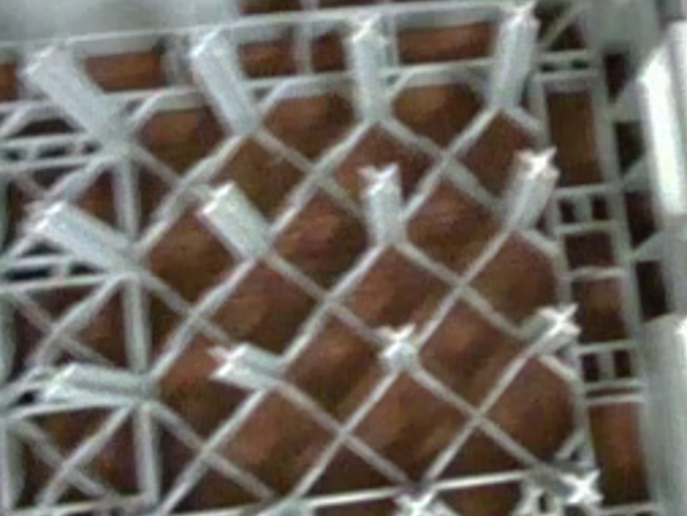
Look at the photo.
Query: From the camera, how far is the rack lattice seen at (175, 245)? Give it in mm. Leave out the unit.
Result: 383
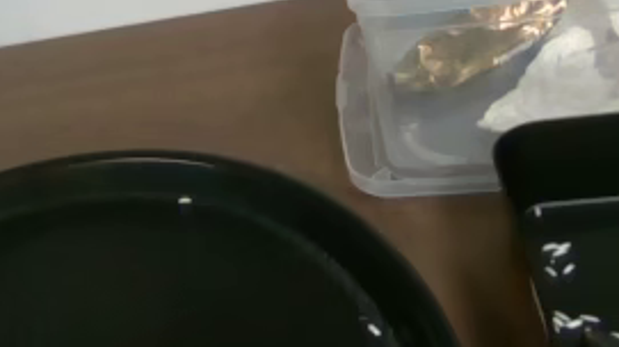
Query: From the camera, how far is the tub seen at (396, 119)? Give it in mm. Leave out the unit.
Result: 368
